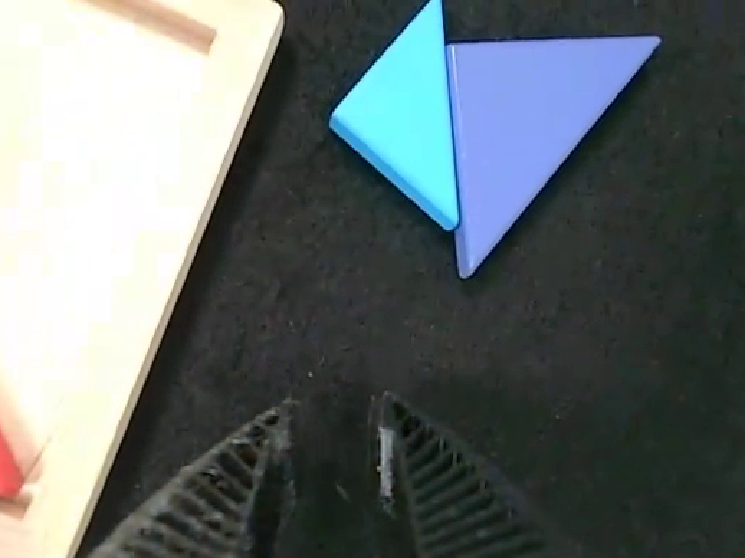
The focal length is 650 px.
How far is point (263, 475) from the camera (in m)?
0.112
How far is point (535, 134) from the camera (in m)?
0.142
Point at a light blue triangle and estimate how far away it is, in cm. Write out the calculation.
Location: (406, 117)
Endpoints: (329, 124), (450, 114)
Size in pixels = sqrt((450 - 329)^2 + (124 - 114)^2) = 121 px
Actual size: about 2.6 cm
Distance = focal length * actual size / size in pixels = 650 * 2.6 / 121 = 14.0 cm
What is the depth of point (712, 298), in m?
0.156
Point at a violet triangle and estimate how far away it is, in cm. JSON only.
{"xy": [537, 108], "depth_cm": 14.2}
